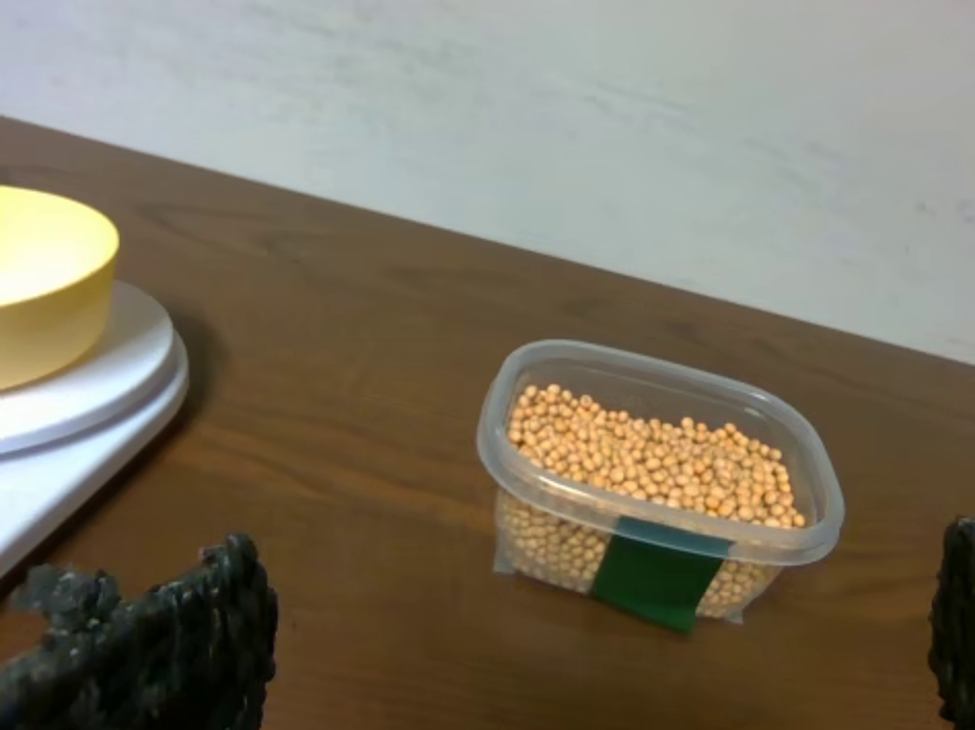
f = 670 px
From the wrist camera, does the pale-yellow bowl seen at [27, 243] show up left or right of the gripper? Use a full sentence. To grasp the pale-yellow bowl seen at [27, 243], the jaws have to slide left.
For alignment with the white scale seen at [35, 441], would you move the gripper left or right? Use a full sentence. Relative to my fingers, the white scale seen at [35, 441] is on my left.
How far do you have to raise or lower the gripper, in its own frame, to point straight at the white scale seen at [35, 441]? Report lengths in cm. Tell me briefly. It's 6.4 cm down in the gripper's frame.
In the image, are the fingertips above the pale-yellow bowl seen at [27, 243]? No.
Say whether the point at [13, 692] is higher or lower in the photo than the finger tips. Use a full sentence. The point at [13, 692] is lower in the photo.
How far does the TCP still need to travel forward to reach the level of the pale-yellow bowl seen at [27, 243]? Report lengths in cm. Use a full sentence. Along the gripper's pointing direction, the pale-yellow bowl seen at [27, 243] lies ahead of the fingertips by 23.2 cm.
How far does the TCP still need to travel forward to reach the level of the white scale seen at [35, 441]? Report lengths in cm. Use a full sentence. Depth-wise, along the approach, the white scale seen at [35, 441] lies in front of the fingers by 15.2 cm.
